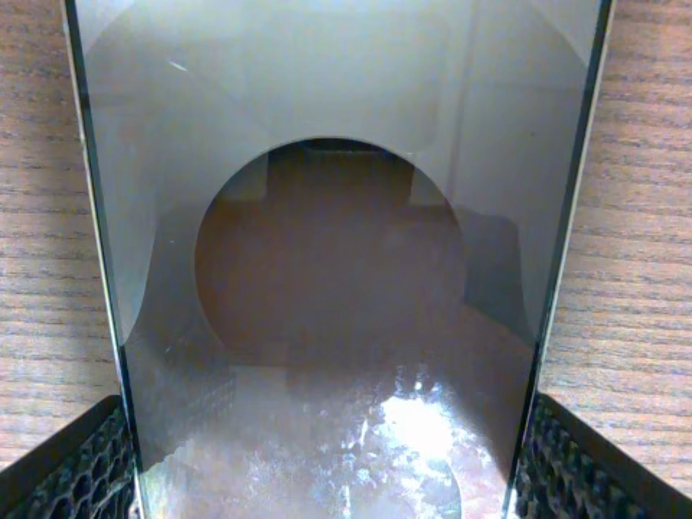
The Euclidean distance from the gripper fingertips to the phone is 5.7 centimeters.
